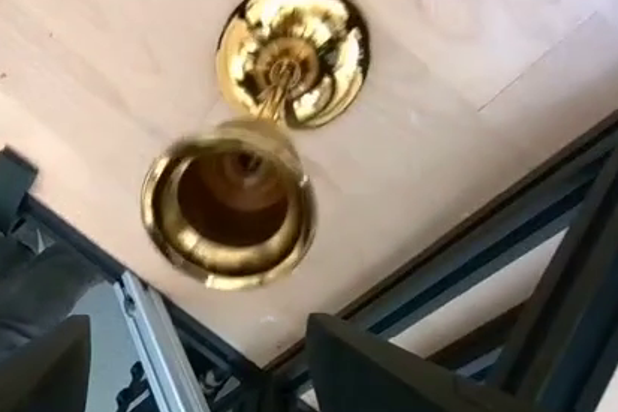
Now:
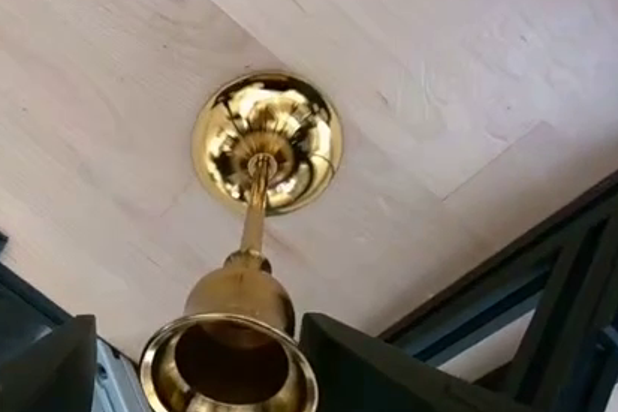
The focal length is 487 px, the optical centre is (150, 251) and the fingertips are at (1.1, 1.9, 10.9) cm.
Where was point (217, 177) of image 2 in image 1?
[241, 94]
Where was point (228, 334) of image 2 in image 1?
[235, 195]
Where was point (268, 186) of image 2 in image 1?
[291, 96]
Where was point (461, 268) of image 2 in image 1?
[501, 183]
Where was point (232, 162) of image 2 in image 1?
[257, 80]
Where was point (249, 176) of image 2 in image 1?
[272, 88]
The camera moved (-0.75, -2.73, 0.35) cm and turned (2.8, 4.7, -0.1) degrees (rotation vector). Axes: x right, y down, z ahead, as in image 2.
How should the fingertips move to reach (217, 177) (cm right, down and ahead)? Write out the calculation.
Same point in image 1: (241, 94)
Lens distortion: small
With the camera's turn undone = (241, 94) rotated by (-2.8, -4.7, 0.1) degrees = (199, 122)
Parallax in y = 122 - 177 = -55 px
Pixels from centre = 122 - 251 = -129 px
Depth = (focal length · move down - pixels from centre · move ahead) / parallax = (487 · (-2.73) - (-129) · 0.35) / (-55) = (-1329.51 - (-45.15)) / (-55) = -1284.36 / (-55) = 23.4 cm
Right of the camera = (x - centre x) · depth / focal length = (217 - 150) · 23.4 / 487 = 3.2 cm
Down from the camera = (y - centre y) · depth / focal length = (177 - 251) · 23.4 / 487 = -3.6 cm
Offset = (right, down, depth) - fingertips = (3.2, -3.6, 23.4) - (1.1, 1.9, 10.9) = (2.1, -5.5, 12.5) cm
Between the fingers? no
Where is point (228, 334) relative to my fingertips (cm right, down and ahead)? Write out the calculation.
Same point in image 1: (235, 195)
Lens distortion: small
With the camera's turn undone = (235, 195) rotated by (-2.8, -4.7, 0.1) degrees = (194, 220)
Parallax in y = 220 - 334 = -114 px
Pixels from centre = 220 - 251 = -31 px
Depth = (focal length · move down - pixels from centre · move ahead) / parallax = (487 · (-2.73) - (-31) · 0.35) / (-114) = (-1329.51 - (-10.85)) / (-114) = -1318.66 / (-114) = 11.6 cm
Right of the camera = (x - centre x) · depth / focal length = (228 - 150) · 11.6 / 487 = 1.9 cm
Down from the camera = (y - centre y) · depth / focal length = (334 - 251) · 11.6 / 487 = 2.0 cm
Offset = (right, down, depth) - fingertips = (1.9, 2.0, 11.6) - (1.1, 1.9, 10.9) = (0.8, 0.1, 0.7) cm
Between the fingers? maybe
